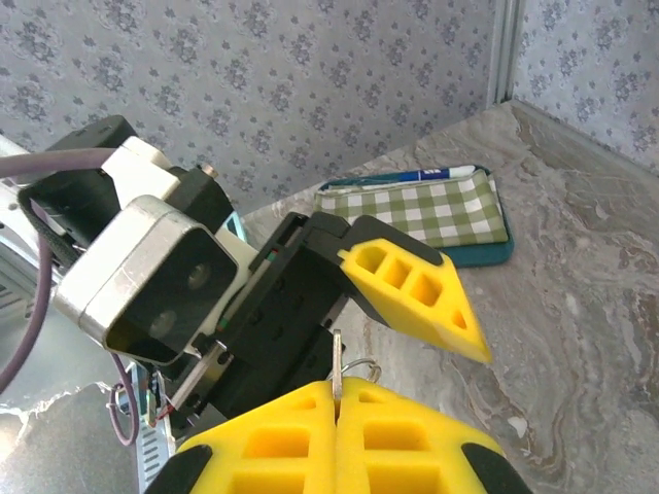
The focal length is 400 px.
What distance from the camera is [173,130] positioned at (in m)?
0.665

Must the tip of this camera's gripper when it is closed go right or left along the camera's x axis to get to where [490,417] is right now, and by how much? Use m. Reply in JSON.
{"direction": "right", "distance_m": 0.177}

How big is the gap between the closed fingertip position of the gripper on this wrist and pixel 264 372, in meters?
0.086

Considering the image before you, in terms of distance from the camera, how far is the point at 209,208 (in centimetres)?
12.5

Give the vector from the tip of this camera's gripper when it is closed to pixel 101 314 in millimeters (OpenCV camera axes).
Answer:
(-61, -18, 12)

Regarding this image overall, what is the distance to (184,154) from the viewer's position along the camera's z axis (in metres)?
0.701

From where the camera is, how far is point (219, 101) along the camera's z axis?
2.181 ft

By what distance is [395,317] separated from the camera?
0.169 metres

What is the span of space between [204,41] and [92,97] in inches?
7.27

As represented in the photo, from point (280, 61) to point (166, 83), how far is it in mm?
186

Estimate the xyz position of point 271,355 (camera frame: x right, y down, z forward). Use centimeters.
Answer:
(-2.6, 4.6, 17.2)

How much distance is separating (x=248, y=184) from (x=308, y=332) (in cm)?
64.5

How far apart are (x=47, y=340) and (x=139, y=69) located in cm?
45.6

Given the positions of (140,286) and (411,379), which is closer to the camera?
(140,286)

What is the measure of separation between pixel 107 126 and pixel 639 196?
2.343 feet

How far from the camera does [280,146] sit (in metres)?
0.766

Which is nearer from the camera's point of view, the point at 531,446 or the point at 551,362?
the point at 531,446

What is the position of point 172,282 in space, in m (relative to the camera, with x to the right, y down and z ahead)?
(-0.046, 0.010, 0.117)

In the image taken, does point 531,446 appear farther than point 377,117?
No

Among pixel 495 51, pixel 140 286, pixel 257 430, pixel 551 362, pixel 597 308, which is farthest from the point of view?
pixel 495 51

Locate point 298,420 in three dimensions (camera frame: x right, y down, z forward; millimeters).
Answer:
(-6, 31, 71)

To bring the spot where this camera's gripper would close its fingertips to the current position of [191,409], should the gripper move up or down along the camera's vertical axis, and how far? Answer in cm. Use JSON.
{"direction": "down", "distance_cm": 3.0}

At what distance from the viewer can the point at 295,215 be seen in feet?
0.596

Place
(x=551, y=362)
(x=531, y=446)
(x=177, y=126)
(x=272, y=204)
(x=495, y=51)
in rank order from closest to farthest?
(x=531, y=446), (x=551, y=362), (x=177, y=126), (x=272, y=204), (x=495, y=51)

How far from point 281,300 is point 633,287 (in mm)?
536

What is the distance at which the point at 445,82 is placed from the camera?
32.48 inches

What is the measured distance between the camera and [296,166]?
807 millimetres
